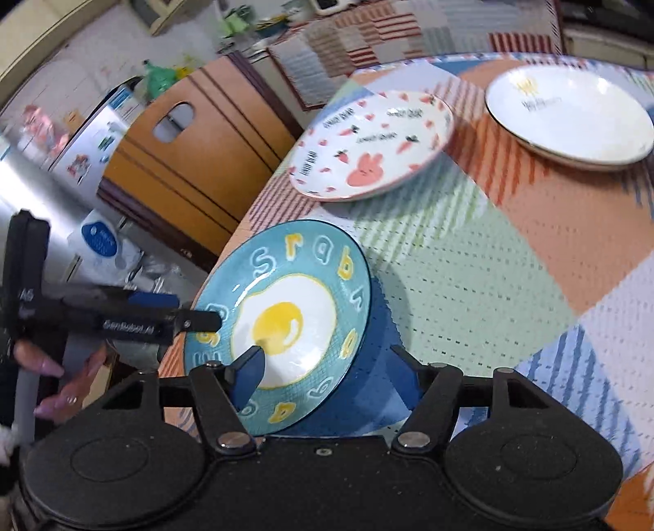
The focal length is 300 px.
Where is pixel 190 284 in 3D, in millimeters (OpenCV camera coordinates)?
(-604, 3, 1302)

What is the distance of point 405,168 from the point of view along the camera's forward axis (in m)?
0.288

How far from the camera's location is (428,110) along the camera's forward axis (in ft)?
0.987

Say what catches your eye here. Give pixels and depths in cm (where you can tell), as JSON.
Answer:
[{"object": "blue plate", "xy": [285, 286], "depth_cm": 29.2}, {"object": "wooden chair", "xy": [184, 155], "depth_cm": 50.4}, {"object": "white plate", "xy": [572, 119]}, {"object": "pink bunny plate", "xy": [368, 143], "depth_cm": 34.0}]

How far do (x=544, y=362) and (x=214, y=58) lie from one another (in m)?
2.666

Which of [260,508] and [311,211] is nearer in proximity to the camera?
[260,508]

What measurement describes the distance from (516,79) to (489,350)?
12.71 inches

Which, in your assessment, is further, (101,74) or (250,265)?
(101,74)

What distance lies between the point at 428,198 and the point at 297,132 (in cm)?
46.3

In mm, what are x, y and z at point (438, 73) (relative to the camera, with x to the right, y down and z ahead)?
(181, -331, 372)

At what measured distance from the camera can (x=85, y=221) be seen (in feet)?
3.745

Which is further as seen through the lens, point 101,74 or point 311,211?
point 101,74

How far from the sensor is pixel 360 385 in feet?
0.693

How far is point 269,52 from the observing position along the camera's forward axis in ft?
4.060

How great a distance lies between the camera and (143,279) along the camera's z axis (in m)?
1.191

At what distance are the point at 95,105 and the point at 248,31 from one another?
1.172 metres

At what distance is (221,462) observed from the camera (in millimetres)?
50

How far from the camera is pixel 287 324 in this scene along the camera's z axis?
0.875ft
